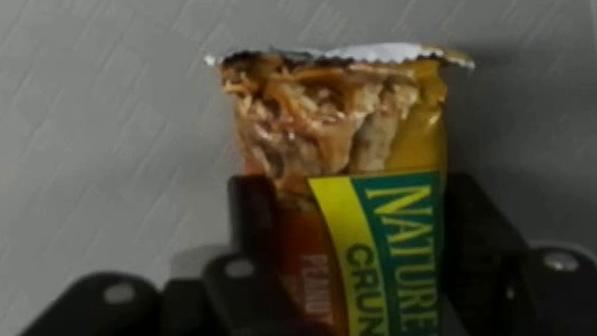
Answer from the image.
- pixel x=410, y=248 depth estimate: 157mm
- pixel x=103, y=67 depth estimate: 182mm
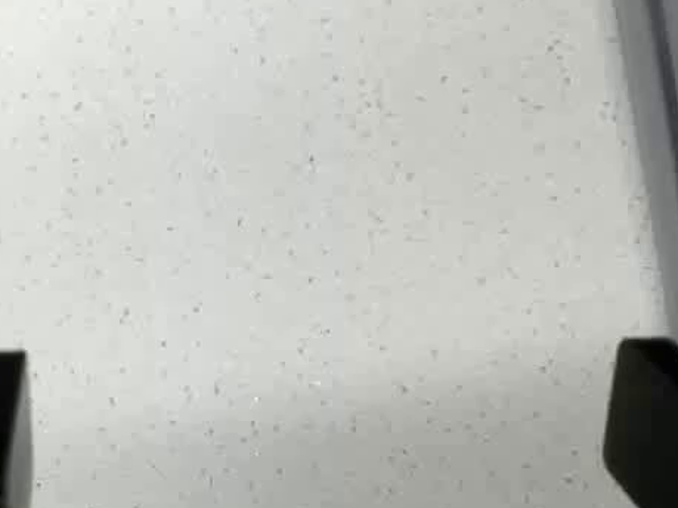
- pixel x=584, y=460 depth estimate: 491mm
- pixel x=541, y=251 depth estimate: 476mm
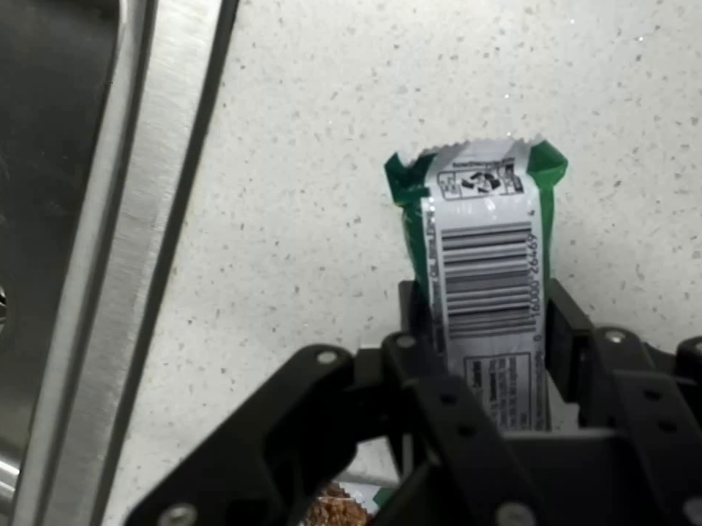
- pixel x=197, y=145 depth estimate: 235mm
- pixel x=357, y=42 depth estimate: 214mm
